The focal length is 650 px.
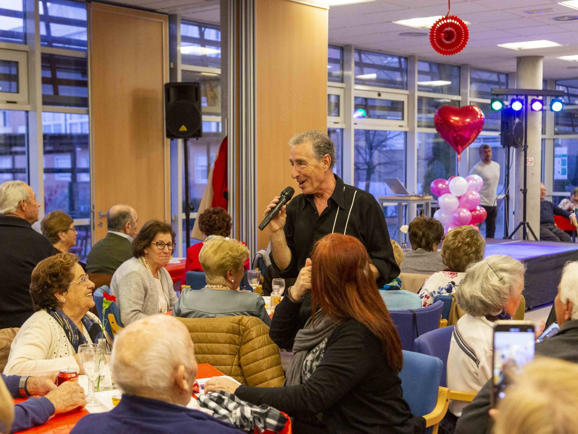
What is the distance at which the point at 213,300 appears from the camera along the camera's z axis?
304 centimetres

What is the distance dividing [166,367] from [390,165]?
36.2 ft

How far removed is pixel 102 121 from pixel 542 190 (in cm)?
781

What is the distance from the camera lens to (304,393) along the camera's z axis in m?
2.20

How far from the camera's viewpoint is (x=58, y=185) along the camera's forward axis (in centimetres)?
747

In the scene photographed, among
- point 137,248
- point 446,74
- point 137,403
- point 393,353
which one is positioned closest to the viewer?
point 137,403

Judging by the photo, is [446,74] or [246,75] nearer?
[246,75]

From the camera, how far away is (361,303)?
2.24m

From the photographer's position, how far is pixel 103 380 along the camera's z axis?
2.48 m

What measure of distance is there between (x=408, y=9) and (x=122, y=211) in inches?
192

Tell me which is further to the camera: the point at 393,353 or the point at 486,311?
the point at 486,311

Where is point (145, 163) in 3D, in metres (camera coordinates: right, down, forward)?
(-1.77, -0.66, 7.98)

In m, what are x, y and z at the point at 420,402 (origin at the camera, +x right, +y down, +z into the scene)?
(0.54, 0.76, 2.67)

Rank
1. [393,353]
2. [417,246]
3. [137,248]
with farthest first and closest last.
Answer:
[417,246], [137,248], [393,353]

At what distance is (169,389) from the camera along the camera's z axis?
5.21 feet

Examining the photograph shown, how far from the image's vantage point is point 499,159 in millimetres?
14700

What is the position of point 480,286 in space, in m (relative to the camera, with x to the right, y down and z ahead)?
(0.81, 0.29, 2.76)

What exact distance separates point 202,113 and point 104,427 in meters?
6.86

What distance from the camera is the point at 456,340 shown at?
9.22 ft

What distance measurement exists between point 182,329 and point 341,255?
72 centimetres

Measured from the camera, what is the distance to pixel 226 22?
6.42 m

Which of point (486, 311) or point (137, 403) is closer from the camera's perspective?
point (137, 403)

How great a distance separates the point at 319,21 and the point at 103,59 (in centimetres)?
255
